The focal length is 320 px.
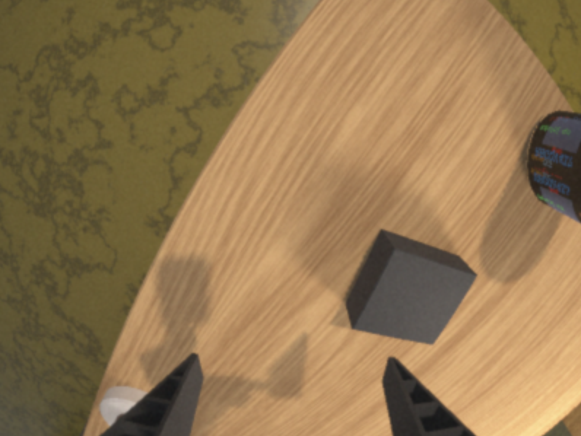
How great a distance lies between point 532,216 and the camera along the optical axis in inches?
7.64

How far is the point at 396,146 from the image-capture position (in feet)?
0.59

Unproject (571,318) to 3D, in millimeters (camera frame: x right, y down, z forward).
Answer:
(309, 106, 235)

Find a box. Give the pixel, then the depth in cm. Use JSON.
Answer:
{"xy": [408, 289], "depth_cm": 17.9}

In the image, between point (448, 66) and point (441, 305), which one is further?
point (441, 305)

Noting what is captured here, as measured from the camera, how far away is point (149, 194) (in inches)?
33.53

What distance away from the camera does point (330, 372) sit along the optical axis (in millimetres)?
243

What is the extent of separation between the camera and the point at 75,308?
100.3 cm

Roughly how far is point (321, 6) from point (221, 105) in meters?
0.67

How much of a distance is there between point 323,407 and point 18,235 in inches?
49.61

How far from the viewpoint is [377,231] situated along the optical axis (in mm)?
198

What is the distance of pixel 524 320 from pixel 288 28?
780mm

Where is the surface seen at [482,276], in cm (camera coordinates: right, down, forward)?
(15.0, 4.4, 21.1)

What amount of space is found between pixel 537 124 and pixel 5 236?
1513mm

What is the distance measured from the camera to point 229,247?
0.661ft

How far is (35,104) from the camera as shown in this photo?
737 mm
